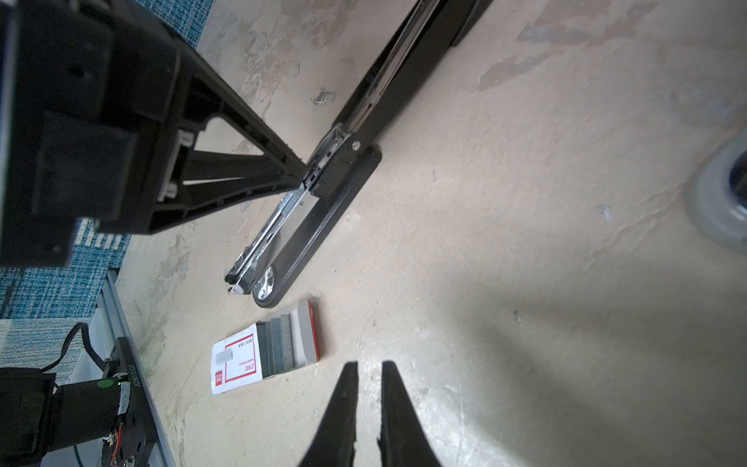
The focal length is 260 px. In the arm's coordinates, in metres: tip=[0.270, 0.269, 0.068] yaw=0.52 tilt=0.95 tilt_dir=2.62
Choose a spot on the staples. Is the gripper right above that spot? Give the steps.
Staples: pixel (276, 343)
Where the gripper would land: (426, 360)
Gap right in the image ≈ -0.112 m
Gap up in the image ≈ 0.004 m
Image right, in the arm's axes = (cos(yaw), sin(yaw)) = (cos(0.52), sin(0.52)) = (0.868, 0.497)
Image up, in the arm's axes = (-sin(yaw), cos(yaw)) = (-0.497, 0.868)
Move = gap right · image right + gap up · image up = -0.112 · (0.868, 0.497) + 0.004 · (-0.497, 0.868) = (-0.099, -0.052) m
Target = tip + move = (0.270, 0.269) + (-0.099, -0.052) = (0.171, 0.217) m
Distance to move = √((-0.099)² + (-0.052)²) = 0.112 m
Lined up (within 0.02 m)? 0.112 ≥ 0.02, so no
